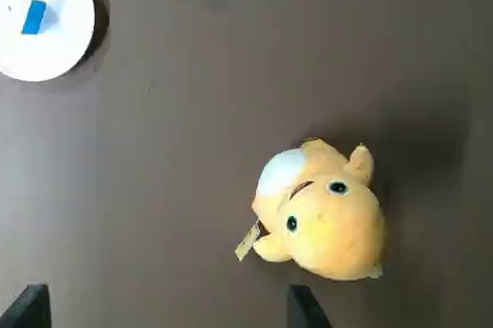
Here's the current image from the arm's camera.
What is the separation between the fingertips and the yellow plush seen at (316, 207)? 11.0 inches
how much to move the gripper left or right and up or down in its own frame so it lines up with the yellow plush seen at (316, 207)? right by 5.1 inches, down by 1.3 inches
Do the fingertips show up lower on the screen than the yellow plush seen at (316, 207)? yes
